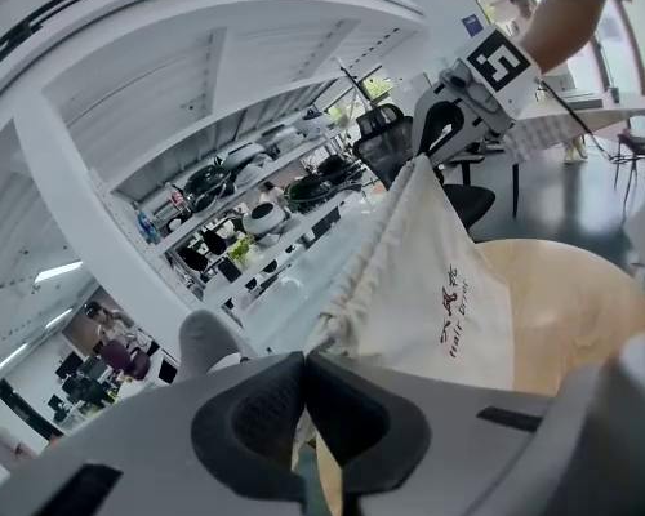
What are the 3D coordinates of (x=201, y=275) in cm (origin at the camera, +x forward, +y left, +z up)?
(143.7, 99.6, -14.8)

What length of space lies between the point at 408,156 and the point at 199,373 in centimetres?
181.5

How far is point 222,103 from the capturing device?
193.8 centimetres

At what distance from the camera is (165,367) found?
150.8 centimetres

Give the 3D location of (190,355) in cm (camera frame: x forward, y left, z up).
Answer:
(76.4, 63.0, -47.9)

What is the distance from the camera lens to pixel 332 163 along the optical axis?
158.5 centimetres

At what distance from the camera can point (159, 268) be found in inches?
31.13

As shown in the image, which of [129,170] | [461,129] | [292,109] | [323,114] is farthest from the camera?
[292,109]

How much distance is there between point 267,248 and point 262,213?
0.934 ft

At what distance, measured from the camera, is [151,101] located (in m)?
1.218

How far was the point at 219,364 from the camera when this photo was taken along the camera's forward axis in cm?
83.7

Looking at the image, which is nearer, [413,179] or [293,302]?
[413,179]

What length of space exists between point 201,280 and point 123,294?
2.557 ft

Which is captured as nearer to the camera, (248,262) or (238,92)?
(248,262)

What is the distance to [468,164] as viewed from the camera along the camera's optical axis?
39.26 inches

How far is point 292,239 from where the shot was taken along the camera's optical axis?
1.218 m

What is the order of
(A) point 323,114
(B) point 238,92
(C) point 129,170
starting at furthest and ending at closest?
1. (B) point 238,92
2. (A) point 323,114
3. (C) point 129,170

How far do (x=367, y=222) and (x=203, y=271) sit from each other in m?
1.511

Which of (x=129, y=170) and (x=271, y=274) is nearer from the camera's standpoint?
(x=129, y=170)

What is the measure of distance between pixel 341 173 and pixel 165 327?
158.4cm

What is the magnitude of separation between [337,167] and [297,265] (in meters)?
0.959

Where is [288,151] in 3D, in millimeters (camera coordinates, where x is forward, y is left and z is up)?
(1191, 218, 713)

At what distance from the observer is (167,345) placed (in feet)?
2.467
